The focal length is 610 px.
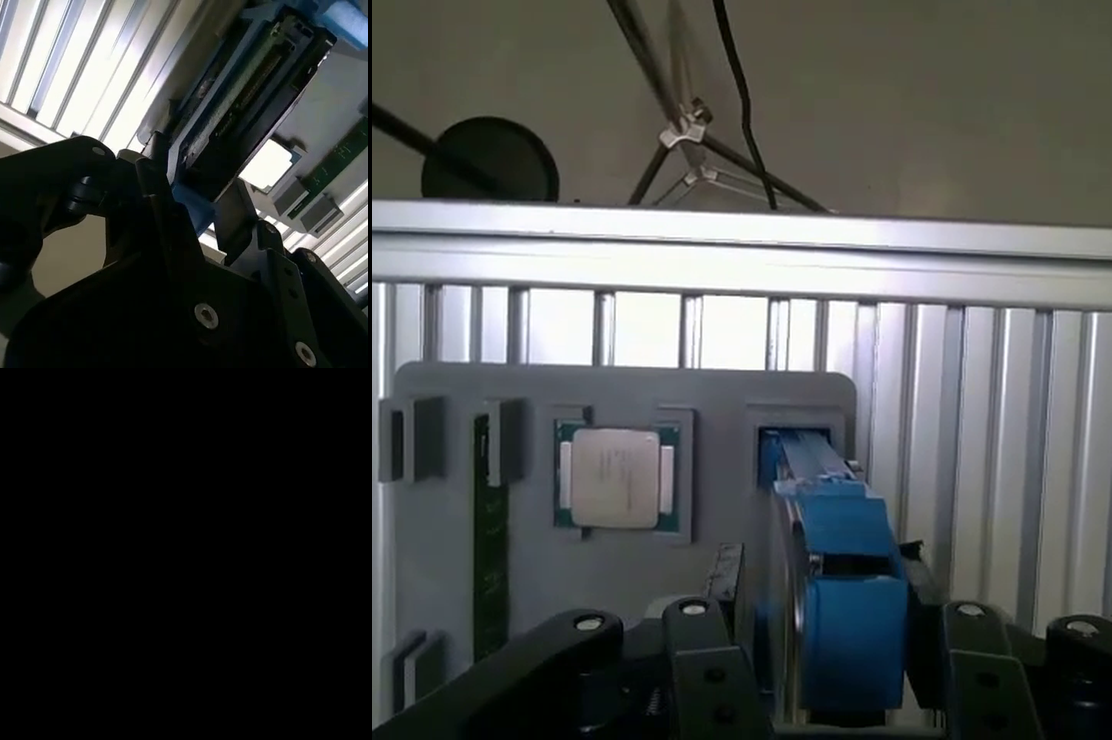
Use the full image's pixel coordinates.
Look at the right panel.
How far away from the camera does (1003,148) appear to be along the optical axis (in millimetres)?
1072

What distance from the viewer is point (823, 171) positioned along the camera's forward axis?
1075 millimetres

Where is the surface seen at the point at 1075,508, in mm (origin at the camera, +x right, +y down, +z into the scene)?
(155, 64, 276)

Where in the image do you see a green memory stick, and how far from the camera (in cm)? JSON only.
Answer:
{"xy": [491, 538], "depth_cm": 26.5}

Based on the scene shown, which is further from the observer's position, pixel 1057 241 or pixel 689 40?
pixel 689 40

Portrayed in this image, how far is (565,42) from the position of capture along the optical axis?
108.2 cm

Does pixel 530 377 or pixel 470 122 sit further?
pixel 470 122

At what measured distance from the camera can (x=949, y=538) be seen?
10.91 inches

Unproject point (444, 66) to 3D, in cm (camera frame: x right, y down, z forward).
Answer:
(-52.1, -53.2, 108.9)

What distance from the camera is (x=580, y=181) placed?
1.08 meters

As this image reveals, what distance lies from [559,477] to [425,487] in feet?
0.21

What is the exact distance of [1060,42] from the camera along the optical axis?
107.3 cm

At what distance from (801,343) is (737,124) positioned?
901 mm

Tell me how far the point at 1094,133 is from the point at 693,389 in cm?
111.7

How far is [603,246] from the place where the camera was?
28.1cm

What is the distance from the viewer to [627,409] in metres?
0.27

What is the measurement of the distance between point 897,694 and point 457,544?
22.4cm

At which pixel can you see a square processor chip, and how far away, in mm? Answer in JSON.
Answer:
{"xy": [614, 477], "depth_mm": 261}

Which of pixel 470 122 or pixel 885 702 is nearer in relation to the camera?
pixel 885 702
